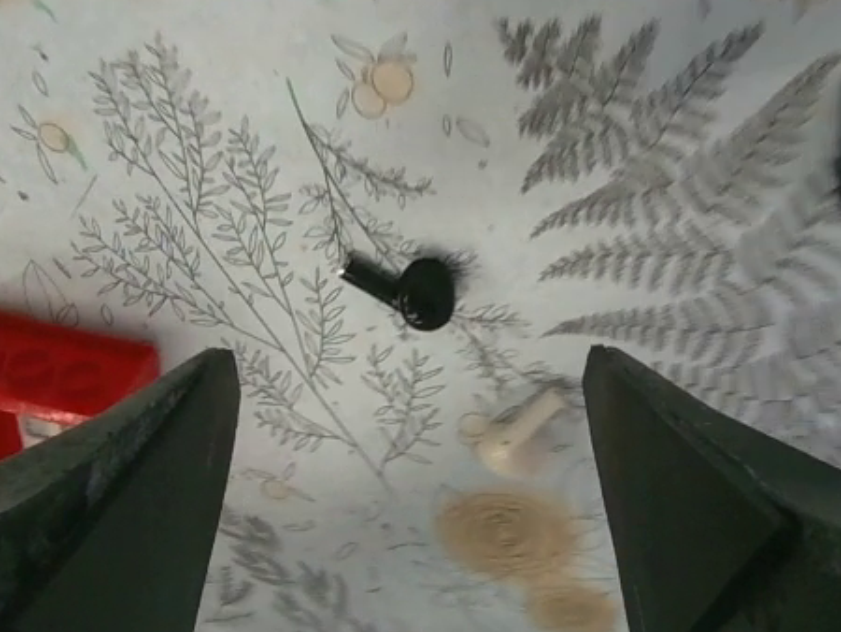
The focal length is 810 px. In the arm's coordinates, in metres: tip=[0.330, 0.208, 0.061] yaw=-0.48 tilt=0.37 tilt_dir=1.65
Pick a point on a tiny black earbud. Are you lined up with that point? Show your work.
Tiny black earbud: at (421, 292)
Spot straight below the gripper: (463, 207)
Gap right in the picture: about -0.009 m
Gap up in the picture: about -0.020 m
Picture right, in the arm's axes = (cos(yaw), sin(yaw)) = (cos(-0.48), sin(-0.48)) = (0.887, -0.462)
Picture up, in the arm's axes = (-sin(yaw), cos(yaw)) = (0.462, 0.887)
Move = gap right * picture right + gap up * picture up = -0.009 * (0.887, -0.462) + (-0.020) * (0.462, 0.887) = (-0.017, -0.014) m
Goal = tip + move = (0.330, 0.208) + (-0.017, -0.014) = (0.313, 0.194) m
Length of the move = sqrt((-0.017)^2 + (-0.014)^2) = 0.022 m
Lined up (within 0.02 m)? 0.022 >= 0.02, so no
